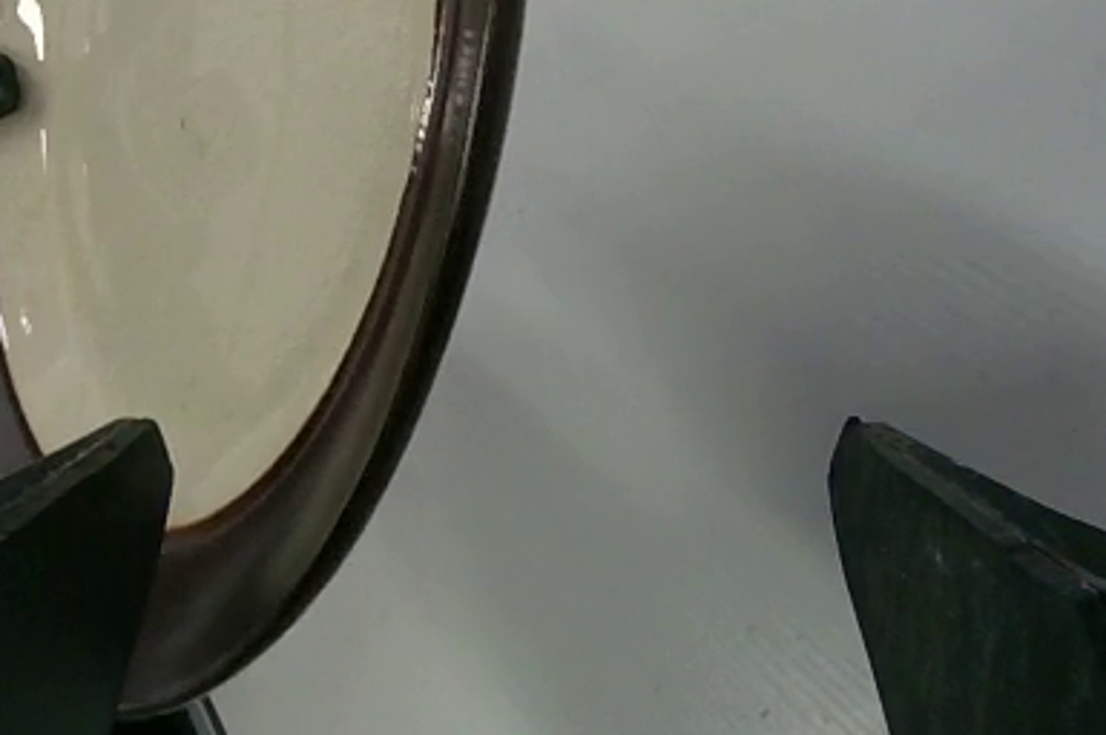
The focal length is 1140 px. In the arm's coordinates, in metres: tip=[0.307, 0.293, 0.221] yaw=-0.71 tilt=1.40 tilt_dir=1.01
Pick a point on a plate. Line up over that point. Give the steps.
Plate: pixel (202, 33)
Where the gripper would land: (493, 443)
Gap right in the picture ≈ -0.045 m
Gap up in the picture ≈ 0.079 m
Picture right, in the arm's axes = (cos(yaw), sin(yaw)) = (cos(-0.71), sin(-0.71)) = (0.758, -0.652)
Picture up, in the arm's axes = (-sin(yaw), cos(yaw)) = (0.652, 0.758)
Move = gap right * picture right + gap up * picture up = -0.045 * (0.758, -0.652) + 0.079 * (0.652, 0.758) = (0.017, 0.089) m
New position = tip + move = (0.307, 0.293) + (0.017, 0.089) = (0.324, 0.382) m
Distance to move = sqrt(0.017^2 + 0.089^2) = 0.091 m
Lined up to begin with (within 0.02 m)? 0.091 >= 0.02, so no
